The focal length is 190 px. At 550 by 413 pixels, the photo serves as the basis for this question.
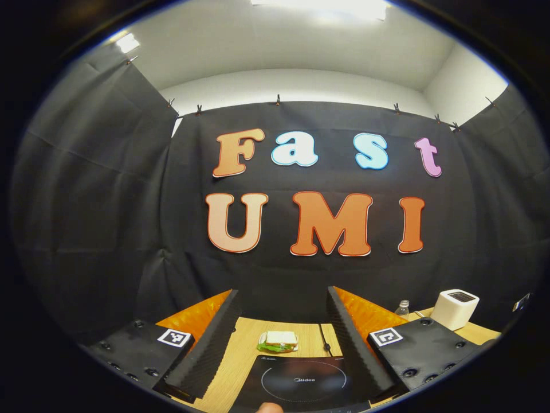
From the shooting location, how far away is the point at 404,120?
0.770 meters

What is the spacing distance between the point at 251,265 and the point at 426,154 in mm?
1139

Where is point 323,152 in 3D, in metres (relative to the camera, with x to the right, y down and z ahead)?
(0.232, -0.296, 0.824)

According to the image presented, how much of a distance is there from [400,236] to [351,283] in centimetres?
32.3

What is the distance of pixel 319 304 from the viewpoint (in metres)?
0.721

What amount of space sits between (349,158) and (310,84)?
1162 mm

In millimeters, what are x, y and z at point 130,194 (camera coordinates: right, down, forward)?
(-686, -66, 673)

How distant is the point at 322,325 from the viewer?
0.639 metres

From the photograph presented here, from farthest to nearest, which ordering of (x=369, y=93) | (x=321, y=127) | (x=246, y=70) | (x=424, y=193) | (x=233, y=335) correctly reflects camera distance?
1. (x=246, y=70)
2. (x=369, y=93)
3. (x=321, y=127)
4. (x=424, y=193)
5. (x=233, y=335)

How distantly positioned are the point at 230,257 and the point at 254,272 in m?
0.139

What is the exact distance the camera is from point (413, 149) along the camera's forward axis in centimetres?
72.7

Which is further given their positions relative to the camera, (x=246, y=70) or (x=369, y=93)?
(x=246, y=70)

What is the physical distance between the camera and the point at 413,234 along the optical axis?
65.5 cm

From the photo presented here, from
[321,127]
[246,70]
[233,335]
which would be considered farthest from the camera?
[246,70]

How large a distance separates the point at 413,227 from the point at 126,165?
1391 millimetres

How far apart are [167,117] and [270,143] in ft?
2.578

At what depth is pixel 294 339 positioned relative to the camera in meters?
0.488

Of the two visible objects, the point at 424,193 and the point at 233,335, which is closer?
the point at 233,335

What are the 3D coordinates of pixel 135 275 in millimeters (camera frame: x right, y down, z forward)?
(-633, 351, 593)

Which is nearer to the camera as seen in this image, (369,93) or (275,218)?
(275,218)

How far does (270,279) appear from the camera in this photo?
2.548 feet

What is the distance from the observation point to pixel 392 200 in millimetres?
714

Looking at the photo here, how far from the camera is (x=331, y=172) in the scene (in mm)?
794
